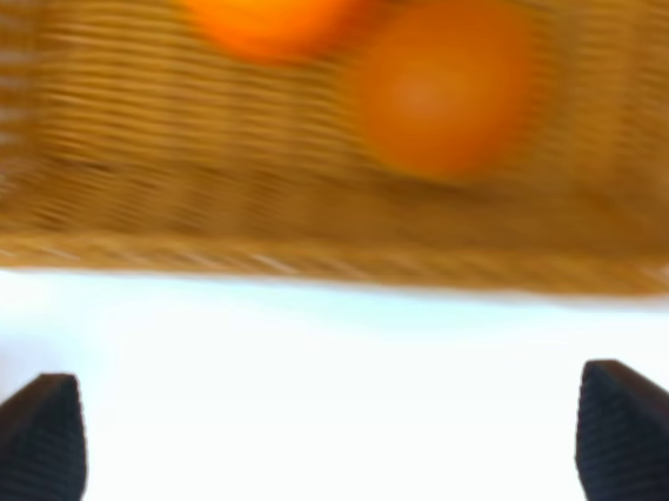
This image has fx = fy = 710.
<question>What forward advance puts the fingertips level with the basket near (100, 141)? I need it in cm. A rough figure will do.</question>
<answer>19 centimetres.</answer>
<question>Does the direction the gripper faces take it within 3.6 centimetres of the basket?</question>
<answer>No.</answer>
